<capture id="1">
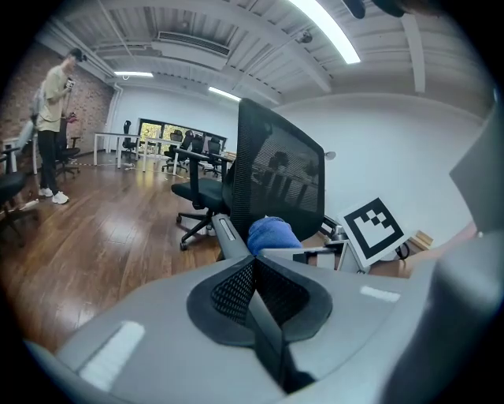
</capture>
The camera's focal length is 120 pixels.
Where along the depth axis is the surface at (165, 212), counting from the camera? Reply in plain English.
1.18 m.
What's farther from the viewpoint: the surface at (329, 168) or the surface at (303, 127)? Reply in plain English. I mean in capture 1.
That would be the surface at (303, 127).
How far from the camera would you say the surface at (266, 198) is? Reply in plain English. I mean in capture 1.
Around 0.33 m.
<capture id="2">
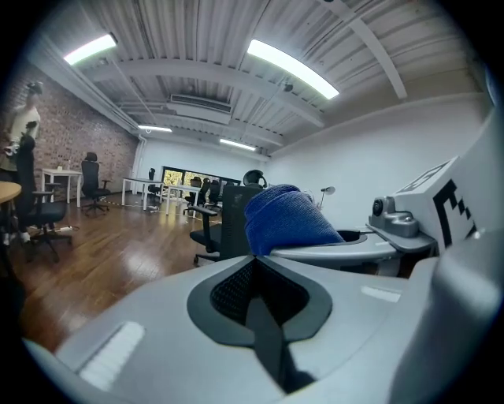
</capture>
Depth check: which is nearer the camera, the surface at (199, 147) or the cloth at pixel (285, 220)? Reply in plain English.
The closer one is the cloth at pixel (285, 220).
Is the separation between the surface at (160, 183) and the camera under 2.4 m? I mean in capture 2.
No
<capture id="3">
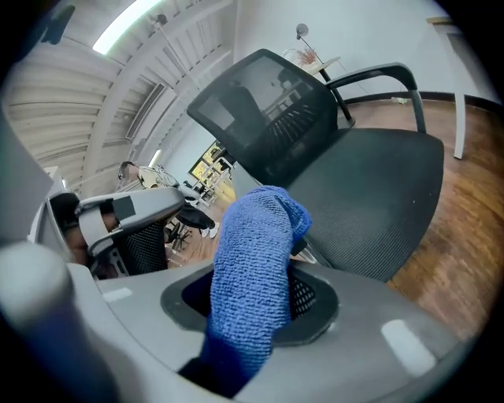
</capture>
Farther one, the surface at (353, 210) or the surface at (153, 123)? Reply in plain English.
My answer is the surface at (153, 123).
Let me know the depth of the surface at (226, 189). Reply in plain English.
3.26 m, roughly.
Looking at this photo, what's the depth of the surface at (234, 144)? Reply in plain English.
0.40 m, roughly.
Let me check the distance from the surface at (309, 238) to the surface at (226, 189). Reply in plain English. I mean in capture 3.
Looks like 3.11 m.
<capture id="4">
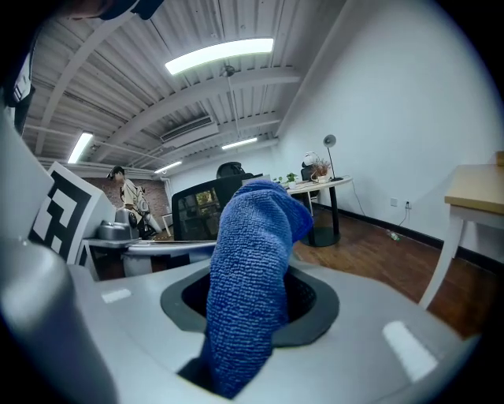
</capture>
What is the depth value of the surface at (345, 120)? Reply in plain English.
Somewhere near 1.25 m.
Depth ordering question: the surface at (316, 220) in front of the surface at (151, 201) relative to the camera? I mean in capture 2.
Yes
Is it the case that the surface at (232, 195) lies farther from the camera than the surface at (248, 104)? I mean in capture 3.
Yes
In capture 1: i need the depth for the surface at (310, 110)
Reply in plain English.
It's 2.24 m away.
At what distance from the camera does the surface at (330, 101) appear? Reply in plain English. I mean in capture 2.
Looks like 1.74 m.
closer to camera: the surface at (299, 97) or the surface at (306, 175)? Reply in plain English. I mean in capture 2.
Should be the surface at (299, 97).
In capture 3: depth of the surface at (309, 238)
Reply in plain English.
Around 0.27 m.
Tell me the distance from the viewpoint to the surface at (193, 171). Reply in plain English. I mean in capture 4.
It's about 4.83 m away.
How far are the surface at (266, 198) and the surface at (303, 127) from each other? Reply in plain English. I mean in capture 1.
Roughly 2.96 m.
